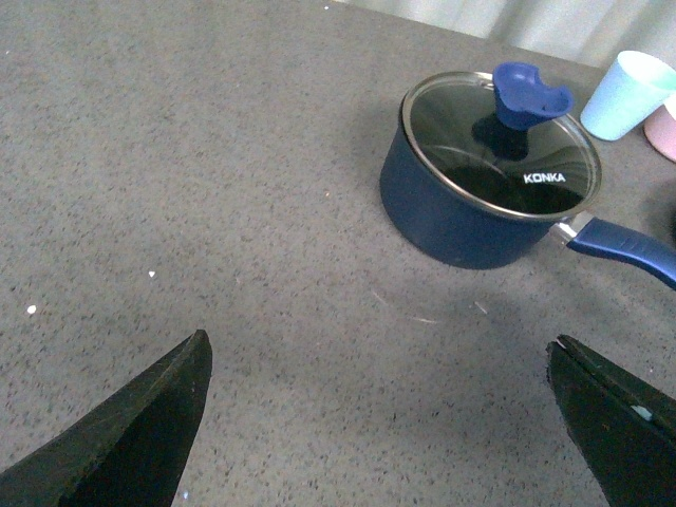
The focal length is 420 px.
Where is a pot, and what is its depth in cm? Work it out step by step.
Pixel: (466, 205)
Opposite edges: (526, 251), (542, 84)
Size in the image = √((542 - 526)² + (251 - 84)²) = 168 px
Physical size ≈ 12.8 cm
Depth = focal length · physical size / size in the image = 420 · 12.8 / 168 = 32.0 cm
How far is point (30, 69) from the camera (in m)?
0.40
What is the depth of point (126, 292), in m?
0.29
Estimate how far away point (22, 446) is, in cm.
23.3
